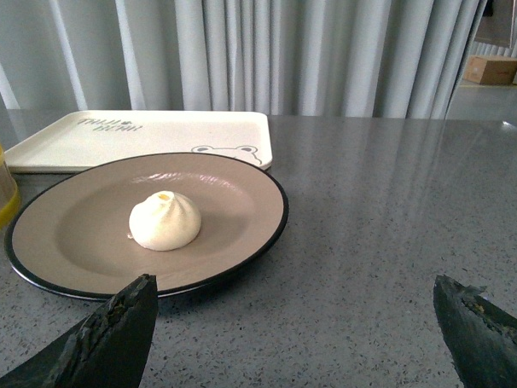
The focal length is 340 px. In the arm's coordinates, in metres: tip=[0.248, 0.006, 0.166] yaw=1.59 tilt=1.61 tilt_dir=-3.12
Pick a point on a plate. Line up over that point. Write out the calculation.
Plate: at (70, 245)
Going straight down, the gripper lands: below the image
Error right in the image ≈ -0.162 m
Error up in the image ≈ 0.144 m
Image right, in the arm's axes = (cos(yaw), sin(yaw)) = (cos(1.59), sin(1.59)) = (-0.019, 1.000)
Image up, in the arm's axes = (-sin(yaw), cos(yaw)) = (-1.000, -0.019)
Move = error right × image right + error up × image up = -0.162 × (-0.019, 1.000) + 0.144 × (-1.000, -0.019) = (-0.141, -0.165) m
Target = tip + move = (0.248, 0.006) + (-0.141, -0.165) = (0.107, -0.159) m
Distance to move = √((-0.141)² + (-0.165)²) = 0.217 m
Already lined up (within 0.02 m)? 0.217 ≥ 0.02, so no
